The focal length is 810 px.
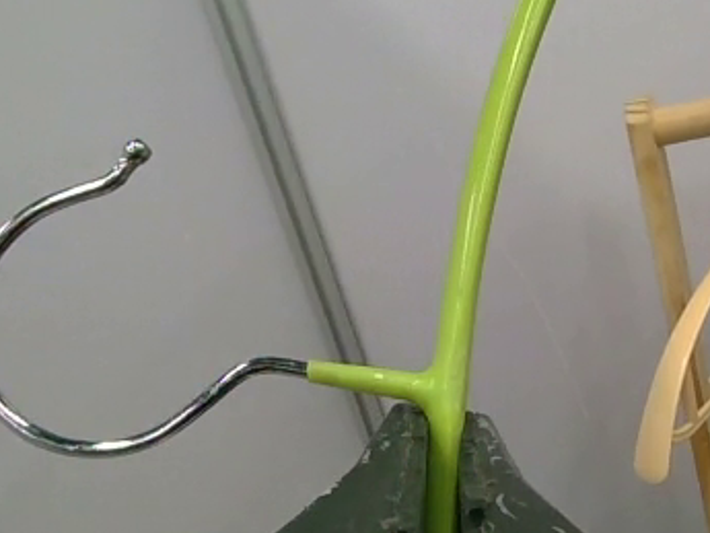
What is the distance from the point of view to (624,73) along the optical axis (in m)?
0.760

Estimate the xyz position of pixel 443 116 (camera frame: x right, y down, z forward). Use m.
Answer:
(0.090, -0.148, 0.805)

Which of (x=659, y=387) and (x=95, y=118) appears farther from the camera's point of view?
(x=95, y=118)

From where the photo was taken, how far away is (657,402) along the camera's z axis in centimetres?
48.0

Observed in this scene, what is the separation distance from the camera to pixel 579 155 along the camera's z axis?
31.14 inches

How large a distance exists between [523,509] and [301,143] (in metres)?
0.769

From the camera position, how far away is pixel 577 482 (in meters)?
0.900

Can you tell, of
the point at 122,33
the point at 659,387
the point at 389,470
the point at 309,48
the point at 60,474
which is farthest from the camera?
the point at 309,48

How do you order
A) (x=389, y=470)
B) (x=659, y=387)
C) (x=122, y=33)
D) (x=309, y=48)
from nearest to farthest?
(x=389, y=470) → (x=659, y=387) → (x=122, y=33) → (x=309, y=48)

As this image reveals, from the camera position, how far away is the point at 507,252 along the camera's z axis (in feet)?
2.733

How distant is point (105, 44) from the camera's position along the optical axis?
26.71 inches

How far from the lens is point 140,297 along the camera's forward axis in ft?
2.099

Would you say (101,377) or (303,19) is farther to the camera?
(303,19)

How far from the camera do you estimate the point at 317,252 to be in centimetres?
85.3

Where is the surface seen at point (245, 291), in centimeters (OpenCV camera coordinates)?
(-9.7, 2.4, 75.3)

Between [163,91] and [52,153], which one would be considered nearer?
[52,153]

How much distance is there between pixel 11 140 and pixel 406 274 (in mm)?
405

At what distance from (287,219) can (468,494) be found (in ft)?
2.461

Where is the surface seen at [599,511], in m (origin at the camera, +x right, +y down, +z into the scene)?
(0.290, 0.290, 0.906)

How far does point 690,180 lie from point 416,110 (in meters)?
0.283

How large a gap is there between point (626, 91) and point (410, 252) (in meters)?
0.271

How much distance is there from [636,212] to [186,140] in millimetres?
440

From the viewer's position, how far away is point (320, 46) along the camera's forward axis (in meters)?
0.809
